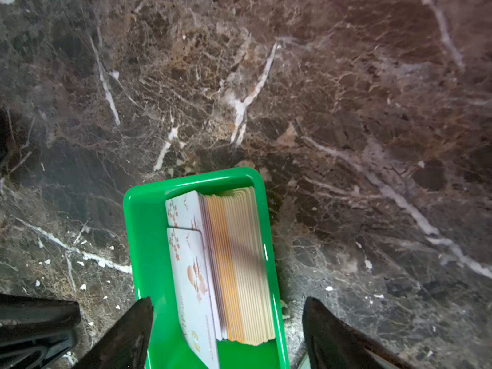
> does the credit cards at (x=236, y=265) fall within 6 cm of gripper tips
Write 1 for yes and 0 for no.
1
